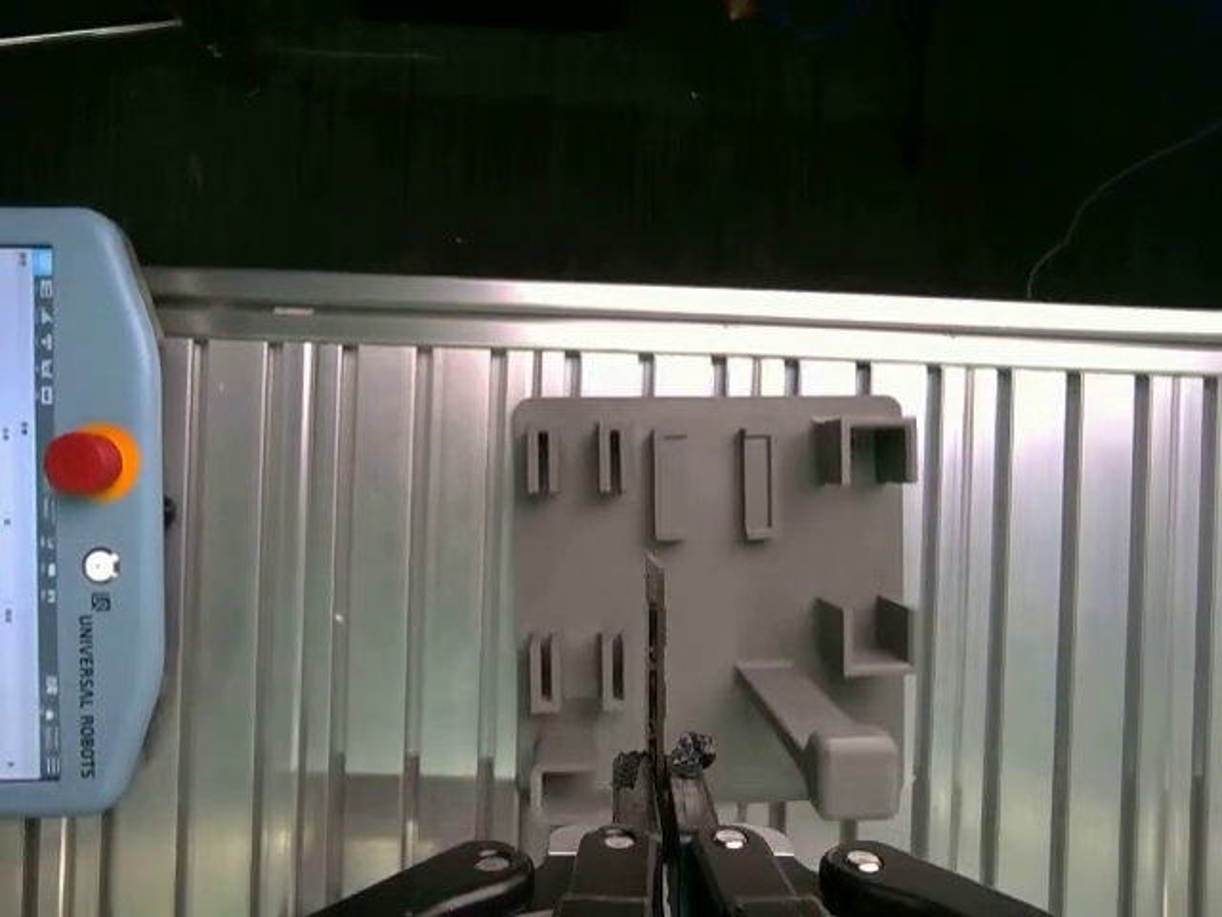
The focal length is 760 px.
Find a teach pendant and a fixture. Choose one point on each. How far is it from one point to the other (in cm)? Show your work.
Teach pendant: pixel (60, 518), depth ≈ 35.9 cm
Fixture: pixel (707, 572), depth ≈ 40.0 cm
Offset in the image plane ≈ 31.7 cm
Depth offset = 40.0 - 35.9 = 4.1 cm
Distance = √(offset in the image plane² + depth offset²) = √(31.7² + 4.1²) = 32.0 cm
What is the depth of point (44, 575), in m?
0.363
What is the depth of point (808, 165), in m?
1.187
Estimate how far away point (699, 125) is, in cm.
118.2
